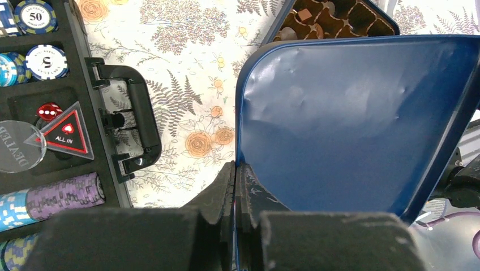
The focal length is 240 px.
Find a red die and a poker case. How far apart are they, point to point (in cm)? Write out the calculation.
Red die: at (48, 111), depth ≈ 27.5 cm
Poker case: at (75, 87), depth ≈ 28.2 cm
Offset across the image ≈ 3.9 cm
Depth offset = 28.2 − 27.5 = 0.7 cm
Total distance = √(offset across the image² + depth offset²) = √(3.9² + 0.7²) = 4.0 cm
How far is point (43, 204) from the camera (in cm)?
26.4
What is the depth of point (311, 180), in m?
0.167
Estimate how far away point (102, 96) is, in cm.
31.9
